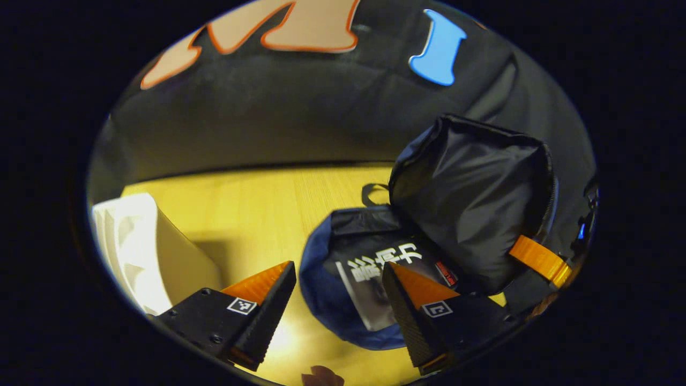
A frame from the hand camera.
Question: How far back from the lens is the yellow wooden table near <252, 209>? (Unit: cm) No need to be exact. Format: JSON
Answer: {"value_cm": 33}

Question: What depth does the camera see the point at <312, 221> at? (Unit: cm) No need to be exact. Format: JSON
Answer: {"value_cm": 34}

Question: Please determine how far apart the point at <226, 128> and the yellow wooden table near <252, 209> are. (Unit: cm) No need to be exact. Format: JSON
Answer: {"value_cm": 19}

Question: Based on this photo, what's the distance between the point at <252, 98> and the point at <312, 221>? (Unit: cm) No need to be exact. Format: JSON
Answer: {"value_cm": 28}

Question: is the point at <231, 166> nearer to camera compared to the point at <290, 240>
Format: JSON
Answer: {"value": false}

